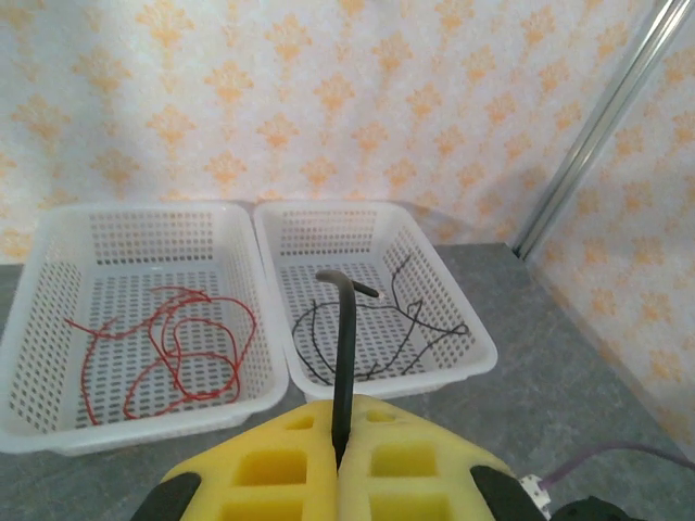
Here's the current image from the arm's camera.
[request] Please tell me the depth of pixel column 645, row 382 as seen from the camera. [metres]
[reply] 0.711
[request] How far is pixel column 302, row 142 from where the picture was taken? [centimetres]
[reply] 62.8
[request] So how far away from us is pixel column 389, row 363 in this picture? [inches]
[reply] 24.0
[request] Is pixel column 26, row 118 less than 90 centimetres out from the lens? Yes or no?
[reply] yes
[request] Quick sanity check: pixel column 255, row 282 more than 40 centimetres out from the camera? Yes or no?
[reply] yes
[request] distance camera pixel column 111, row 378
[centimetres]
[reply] 50.6
